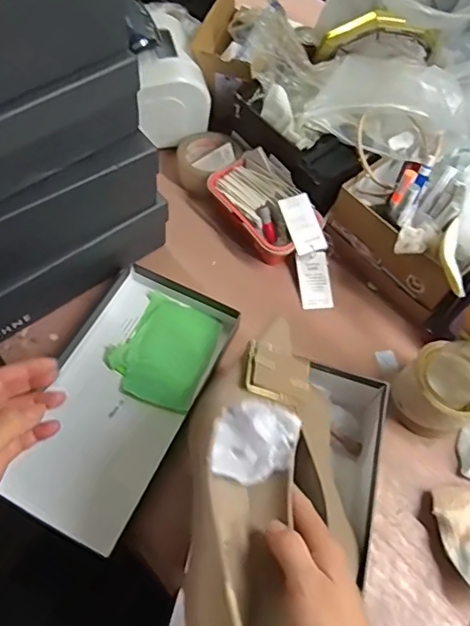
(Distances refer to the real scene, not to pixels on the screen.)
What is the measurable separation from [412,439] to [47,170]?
0.52 meters

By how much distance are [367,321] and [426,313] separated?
7.6cm

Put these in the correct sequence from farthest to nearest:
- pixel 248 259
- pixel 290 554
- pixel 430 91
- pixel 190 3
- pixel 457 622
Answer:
1. pixel 190 3
2. pixel 248 259
3. pixel 430 91
4. pixel 457 622
5. pixel 290 554

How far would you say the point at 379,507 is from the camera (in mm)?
587

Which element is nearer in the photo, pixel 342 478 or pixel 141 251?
pixel 342 478

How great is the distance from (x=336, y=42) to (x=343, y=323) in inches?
16.13

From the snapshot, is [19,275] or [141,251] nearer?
[19,275]

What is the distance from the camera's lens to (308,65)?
71.6cm

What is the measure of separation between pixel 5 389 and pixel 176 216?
417mm

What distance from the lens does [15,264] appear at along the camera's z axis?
553 mm

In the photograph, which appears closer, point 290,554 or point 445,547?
point 290,554

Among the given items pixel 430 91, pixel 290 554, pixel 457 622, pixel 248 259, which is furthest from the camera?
pixel 248 259

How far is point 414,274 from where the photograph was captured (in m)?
0.65

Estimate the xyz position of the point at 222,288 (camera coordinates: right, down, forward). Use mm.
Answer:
(-17, -34, 682)

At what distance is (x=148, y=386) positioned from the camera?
2.019 feet

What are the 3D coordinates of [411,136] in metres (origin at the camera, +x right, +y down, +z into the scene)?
(0.236, -0.237, 0.678)

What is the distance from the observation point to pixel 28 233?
542mm

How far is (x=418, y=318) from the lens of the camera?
0.68m

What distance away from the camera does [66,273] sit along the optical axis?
0.61m

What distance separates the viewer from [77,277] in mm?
634

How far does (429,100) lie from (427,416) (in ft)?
1.26

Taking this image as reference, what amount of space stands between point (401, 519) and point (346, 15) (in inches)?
26.45

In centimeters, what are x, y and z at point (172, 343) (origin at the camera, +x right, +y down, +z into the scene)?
(-7.9, 3.8, 64.6)
